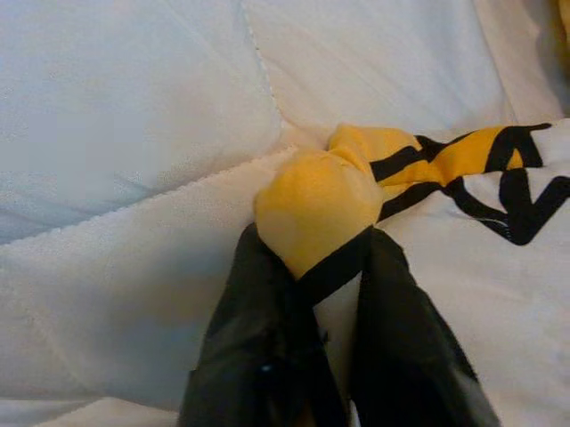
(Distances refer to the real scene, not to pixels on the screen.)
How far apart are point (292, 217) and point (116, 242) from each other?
0.144 ft

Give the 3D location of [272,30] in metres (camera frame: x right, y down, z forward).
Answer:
(-0.003, -0.053, 0.106)

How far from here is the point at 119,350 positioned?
0.086 m

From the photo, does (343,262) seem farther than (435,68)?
No

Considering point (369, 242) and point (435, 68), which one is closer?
point (369, 242)

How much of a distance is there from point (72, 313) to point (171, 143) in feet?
0.149

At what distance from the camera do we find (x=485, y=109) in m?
0.131

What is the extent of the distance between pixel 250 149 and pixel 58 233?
47 mm

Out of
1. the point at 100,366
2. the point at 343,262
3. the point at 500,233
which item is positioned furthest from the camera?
the point at 500,233

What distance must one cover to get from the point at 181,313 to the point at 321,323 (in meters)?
0.039

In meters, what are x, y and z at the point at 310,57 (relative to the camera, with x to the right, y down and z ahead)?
(0.008, -0.048, 0.112)

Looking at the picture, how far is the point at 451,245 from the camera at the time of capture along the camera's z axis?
4.33 inches

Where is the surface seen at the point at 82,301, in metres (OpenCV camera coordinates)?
(-0.046, 0.021, 0.083)

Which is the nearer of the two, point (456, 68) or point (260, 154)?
point (260, 154)

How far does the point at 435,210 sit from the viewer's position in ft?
0.370

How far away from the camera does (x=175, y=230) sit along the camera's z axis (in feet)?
0.288

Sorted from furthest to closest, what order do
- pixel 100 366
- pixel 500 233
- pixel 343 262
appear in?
pixel 500 233
pixel 100 366
pixel 343 262

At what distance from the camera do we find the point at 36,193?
0.078 meters

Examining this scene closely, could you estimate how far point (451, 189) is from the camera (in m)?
0.116

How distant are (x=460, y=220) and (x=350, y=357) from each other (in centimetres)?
6.9

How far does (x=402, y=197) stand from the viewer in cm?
11.1

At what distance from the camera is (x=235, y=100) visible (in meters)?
0.086

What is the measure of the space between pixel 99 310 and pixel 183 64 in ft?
0.200
